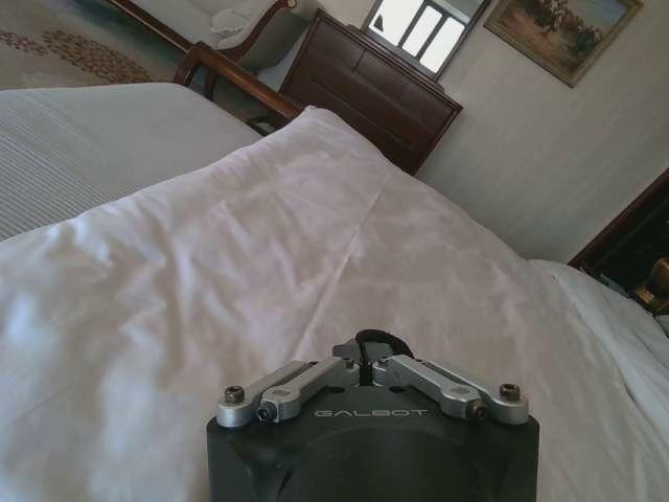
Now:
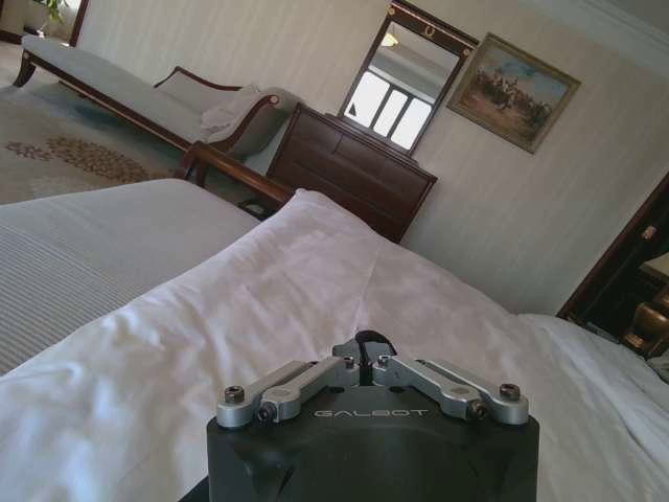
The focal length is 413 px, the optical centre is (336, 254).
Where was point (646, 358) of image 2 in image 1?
[655, 314]
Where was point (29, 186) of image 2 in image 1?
[21, 82]
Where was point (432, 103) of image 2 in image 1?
[466, 22]
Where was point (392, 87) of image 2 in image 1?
[426, 2]
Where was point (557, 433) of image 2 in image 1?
[552, 386]
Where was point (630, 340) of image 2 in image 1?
[641, 295]
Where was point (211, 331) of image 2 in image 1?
[175, 249]
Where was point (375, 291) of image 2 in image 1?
[376, 221]
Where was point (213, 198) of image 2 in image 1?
[214, 108]
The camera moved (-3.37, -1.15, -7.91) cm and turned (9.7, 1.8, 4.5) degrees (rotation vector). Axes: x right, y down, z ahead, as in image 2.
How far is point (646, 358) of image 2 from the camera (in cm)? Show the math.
Same point in image 1: (655, 314)
Lens distortion: small
Without the rotation = (655, 314) rotated by (-9.7, -1.8, -4.5) degrees = (652, 360)
Shift in x = 652 - 646 = 6 px, too small to triangulate
Estimated depth: about 214.0 cm
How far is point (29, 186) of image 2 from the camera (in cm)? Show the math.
Same point in image 1: (21, 82)
Lens distortion: small
Without the rotation = (21, 82) rotated by (-9.7, -1.8, -4.5) degrees = (7, 181)
Shift in x = 7 - 29 = -22 px
Pixels from centre = 7 - 336 = -329 px
Depth = (focal length * move right - pixels from centre * move ahead) / shift = (413 * (-3.37) - (-329) * (-7.91)) / (-22) = (-1391.81 - 2602.39) / (-22) = -3994.2 / (-22) = 181.6 cm
